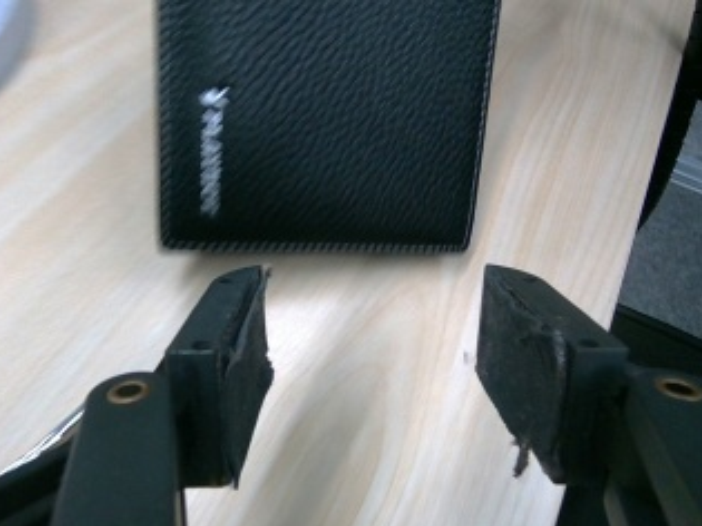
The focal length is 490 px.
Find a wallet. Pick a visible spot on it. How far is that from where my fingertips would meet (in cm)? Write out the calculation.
Where the fingertips would meet: pixel (377, 299), depth: about 11.4 cm
Wallet: pixel (324, 94), depth: about 14.4 cm
Forward = object depth - fingertip depth = 14.4 - 11.4 = 3.0 cm
Right of the fingertips: about -1.3 cm
Down from the fingertips: about -5.9 cm
Total distance = sqrt(forward^2 + right^2 + down^2) = sqrt(3.0^2 + (-1.3)^2 + (-5.9)^2) = 6.7 cm
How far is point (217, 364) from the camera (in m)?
0.07
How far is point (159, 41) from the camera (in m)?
0.13
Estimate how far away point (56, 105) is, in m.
0.19
